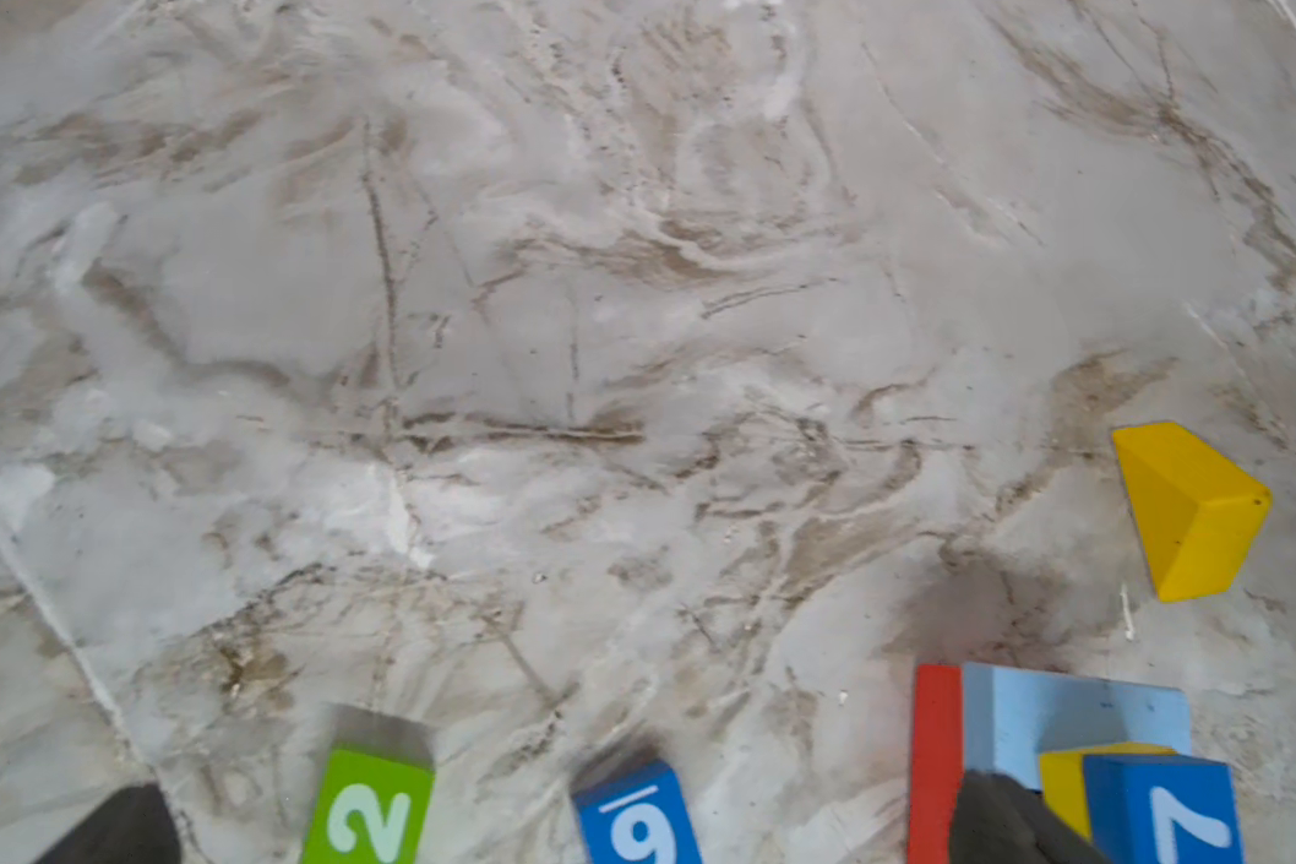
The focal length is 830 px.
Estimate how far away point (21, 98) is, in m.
0.271
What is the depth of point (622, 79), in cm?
30.9
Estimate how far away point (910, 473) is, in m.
0.289
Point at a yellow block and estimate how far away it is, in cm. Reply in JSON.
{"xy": [1201, 507], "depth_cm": 27.3}
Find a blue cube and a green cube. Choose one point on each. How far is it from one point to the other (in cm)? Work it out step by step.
Blue cube: at (637, 825), depth ≈ 23.3 cm
Green cube: at (376, 794), depth ≈ 22.5 cm
Gap across the image ≈ 7.2 cm
Depth gap = 23.3 − 22.5 = 0.8 cm
Distance = √(gap across the image² + depth gap²) = √(7.2² + 0.8²) = 7.2 cm
